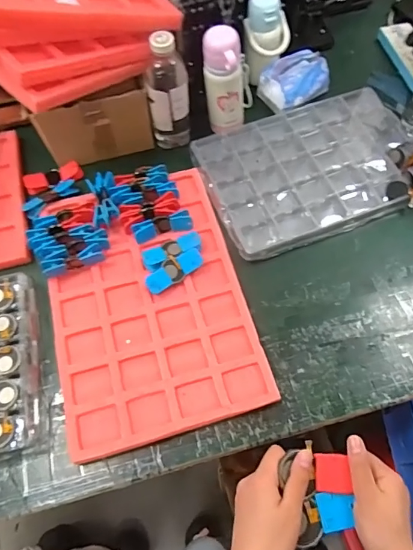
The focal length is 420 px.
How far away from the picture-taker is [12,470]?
2.122 feet

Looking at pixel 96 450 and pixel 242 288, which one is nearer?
pixel 96 450

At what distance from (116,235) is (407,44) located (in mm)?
857

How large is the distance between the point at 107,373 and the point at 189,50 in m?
0.671

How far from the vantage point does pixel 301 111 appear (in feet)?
3.076

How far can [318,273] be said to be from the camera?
2.553ft

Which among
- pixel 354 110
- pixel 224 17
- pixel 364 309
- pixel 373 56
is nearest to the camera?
pixel 364 309

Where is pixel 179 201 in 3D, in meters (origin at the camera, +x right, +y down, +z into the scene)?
(-0.052, -0.141, 0.828)

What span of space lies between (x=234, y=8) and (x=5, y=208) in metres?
0.595

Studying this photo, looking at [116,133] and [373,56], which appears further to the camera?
[373,56]

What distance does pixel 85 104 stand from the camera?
2.742 feet

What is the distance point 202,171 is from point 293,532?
2.227ft

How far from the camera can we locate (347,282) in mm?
770

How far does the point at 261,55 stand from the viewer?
944mm

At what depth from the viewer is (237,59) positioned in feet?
2.601

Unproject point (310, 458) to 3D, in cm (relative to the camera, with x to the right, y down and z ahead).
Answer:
(10.4, 18.4, 41.4)

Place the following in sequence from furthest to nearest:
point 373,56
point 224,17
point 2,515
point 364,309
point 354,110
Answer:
point 373,56 > point 354,110 > point 224,17 > point 364,309 > point 2,515

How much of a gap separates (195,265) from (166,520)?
0.898m

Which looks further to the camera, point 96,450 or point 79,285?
point 79,285

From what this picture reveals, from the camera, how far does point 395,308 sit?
0.742 meters

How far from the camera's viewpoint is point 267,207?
82.4 centimetres

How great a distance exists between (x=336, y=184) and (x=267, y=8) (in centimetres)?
39.1

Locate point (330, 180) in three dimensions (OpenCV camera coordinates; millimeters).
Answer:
(249, -189, 850)
